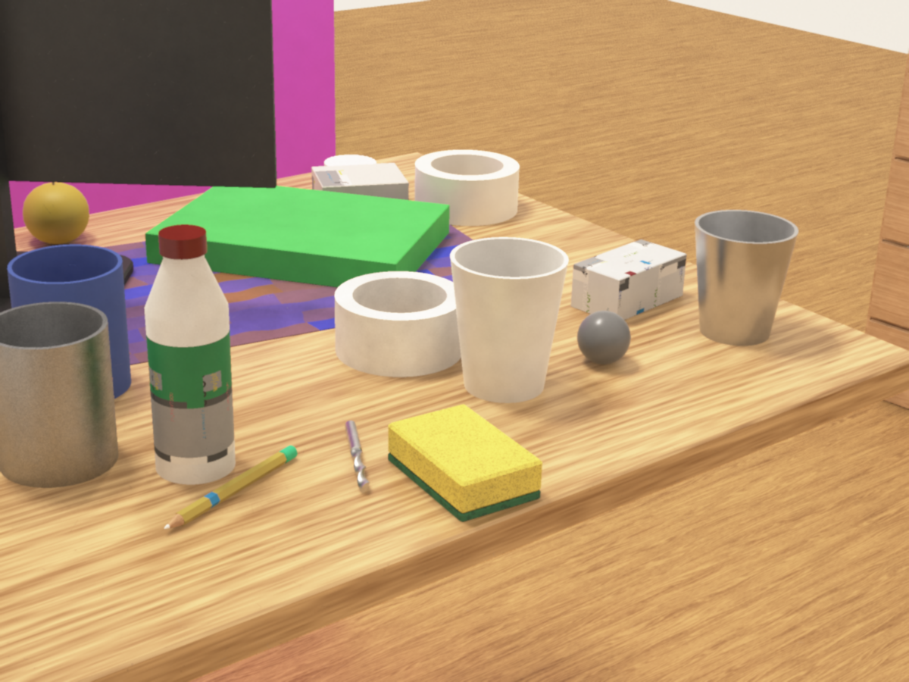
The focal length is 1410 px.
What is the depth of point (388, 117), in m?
4.757
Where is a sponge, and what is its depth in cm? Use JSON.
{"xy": [464, 462], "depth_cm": 91.2}
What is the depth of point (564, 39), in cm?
600.6
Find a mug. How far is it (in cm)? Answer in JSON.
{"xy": [56, 395], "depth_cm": 90.2}
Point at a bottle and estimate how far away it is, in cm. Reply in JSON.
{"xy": [189, 363], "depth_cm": 90.0}
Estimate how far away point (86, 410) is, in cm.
91.8
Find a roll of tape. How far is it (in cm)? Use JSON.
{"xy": [397, 333], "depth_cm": 108.0}
